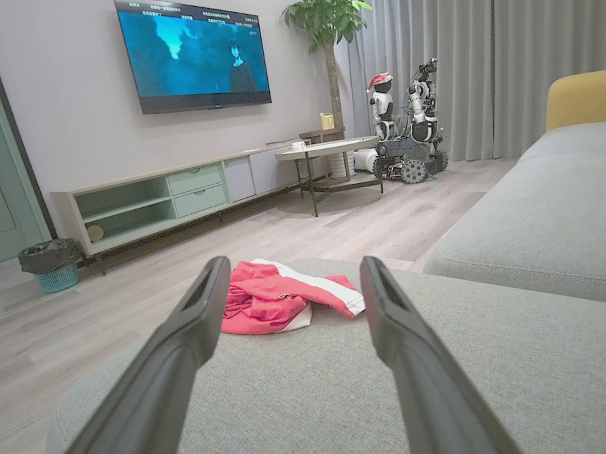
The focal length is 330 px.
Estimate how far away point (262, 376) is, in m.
0.35
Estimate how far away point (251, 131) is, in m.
2.94
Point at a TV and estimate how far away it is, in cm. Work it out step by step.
Location: (193, 43)
Opposite edges: (188, 5), (198, 109)
Size in the image = √((198 − 188)² + (109 − 5)²) = 104 px
Actual size ≈ 72.1 cm
Distance from the camera = focal length × actual size / size in the image = 330 × 72.1 / 104 = 228.8 cm
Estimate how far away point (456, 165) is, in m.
3.27
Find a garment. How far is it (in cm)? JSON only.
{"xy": [271, 294], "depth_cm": 46.8}
